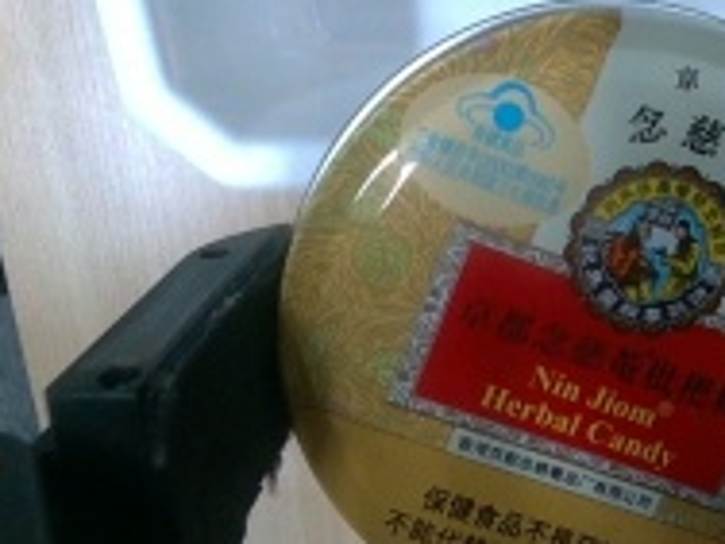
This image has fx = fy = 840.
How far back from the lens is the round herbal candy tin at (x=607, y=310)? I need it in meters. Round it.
0.08
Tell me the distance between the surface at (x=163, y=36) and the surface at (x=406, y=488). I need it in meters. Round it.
0.07
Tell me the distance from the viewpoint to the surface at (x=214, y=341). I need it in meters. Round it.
0.08
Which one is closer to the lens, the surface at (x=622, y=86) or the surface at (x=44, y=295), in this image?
surface at (x=622, y=86)
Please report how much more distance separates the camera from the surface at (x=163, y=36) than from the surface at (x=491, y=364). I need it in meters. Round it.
0.04
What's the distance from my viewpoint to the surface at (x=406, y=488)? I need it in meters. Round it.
0.09
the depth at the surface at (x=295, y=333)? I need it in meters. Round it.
0.09
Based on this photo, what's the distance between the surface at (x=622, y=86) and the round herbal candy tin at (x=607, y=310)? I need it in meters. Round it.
0.02
